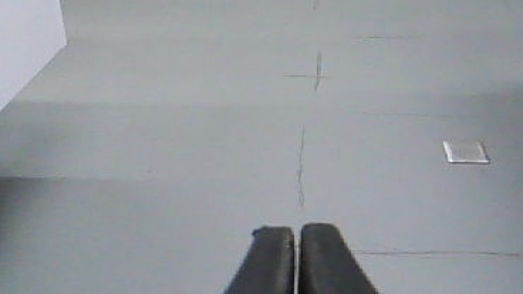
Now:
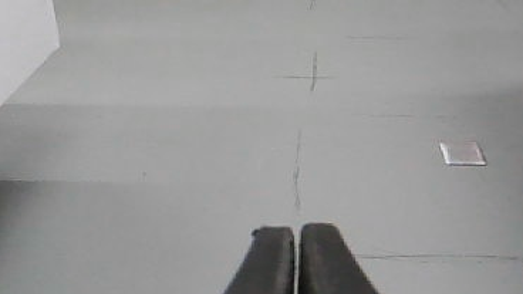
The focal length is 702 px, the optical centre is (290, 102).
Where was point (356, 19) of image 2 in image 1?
[359, 18]
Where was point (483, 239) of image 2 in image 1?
[486, 236]
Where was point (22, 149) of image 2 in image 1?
[28, 147]
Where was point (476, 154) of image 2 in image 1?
[479, 152]
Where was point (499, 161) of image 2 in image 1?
[502, 159]
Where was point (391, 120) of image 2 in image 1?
[394, 118]
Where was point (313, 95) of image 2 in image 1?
[317, 94]
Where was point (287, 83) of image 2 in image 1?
[291, 81]
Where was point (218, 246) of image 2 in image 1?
[222, 242]
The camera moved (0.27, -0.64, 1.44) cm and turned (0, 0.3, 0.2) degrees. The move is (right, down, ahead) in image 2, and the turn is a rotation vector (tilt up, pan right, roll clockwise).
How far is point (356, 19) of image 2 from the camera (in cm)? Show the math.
Same point in image 1: (359, 18)
Lens distortion: small
With the camera's turn undone = (359, 18) rotated by (0, -0.3, -0.2) degrees = (355, 18)
Parallax in x = 355 - 356 = -1 px, too small to triangulate
Estimated depth: about 307.1 cm
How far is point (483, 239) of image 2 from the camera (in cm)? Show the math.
Same point in image 1: (486, 236)
Lens distortion: small
With the camera's turn undone = (486, 236) rotated by (0, -0.3, -0.2) degrees = (483, 235)
Parallax in y = 235 - 239 = -4 px, too small to triangulate
Estimated depth: about 166.2 cm
